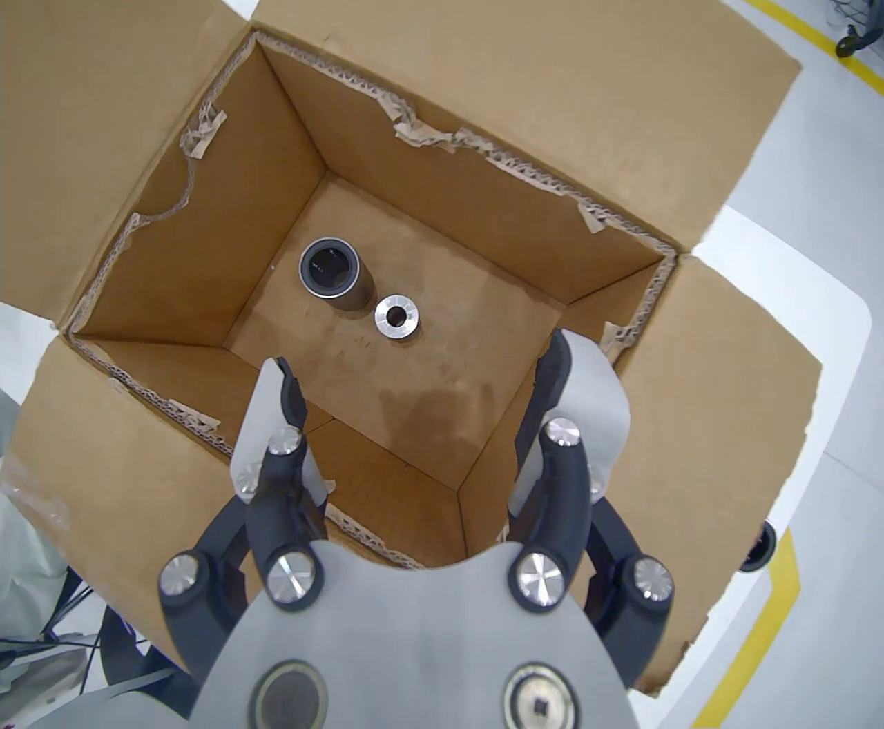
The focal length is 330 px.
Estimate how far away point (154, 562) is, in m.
0.178
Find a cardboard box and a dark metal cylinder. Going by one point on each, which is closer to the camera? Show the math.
Cardboard box: pixel (520, 168), depth: about 18.5 cm
Dark metal cylinder: pixel (333, 272), depth: about 29.5 cm
Compare the depths: 18.5 < 29.5
Closer to the camera: cardboard box
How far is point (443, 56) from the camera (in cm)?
17.6
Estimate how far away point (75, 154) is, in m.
0.170
